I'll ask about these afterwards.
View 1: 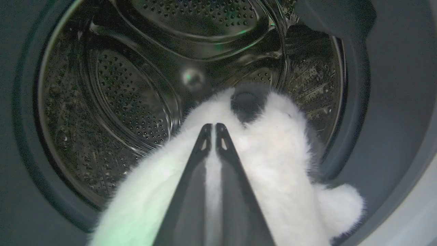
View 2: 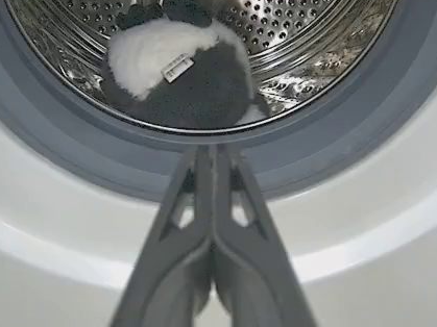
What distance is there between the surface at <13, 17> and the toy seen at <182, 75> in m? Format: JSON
{"value_m": 0.144}

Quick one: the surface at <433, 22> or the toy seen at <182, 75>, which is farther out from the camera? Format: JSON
{"value": "toy seen at <182, 75>"}

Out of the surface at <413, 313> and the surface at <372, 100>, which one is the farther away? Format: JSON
{"value": "surface at <413, 313>"}

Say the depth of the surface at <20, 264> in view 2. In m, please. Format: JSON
{"value_m": 0.407}

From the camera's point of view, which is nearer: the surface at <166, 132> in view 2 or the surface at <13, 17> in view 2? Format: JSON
{"value": "surface at <13, 17> in view 2"}

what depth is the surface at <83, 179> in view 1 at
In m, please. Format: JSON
{"value_m": 0.184}

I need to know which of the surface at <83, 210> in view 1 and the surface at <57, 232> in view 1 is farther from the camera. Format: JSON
{"value": "surface at <83, 210> in view 1"}

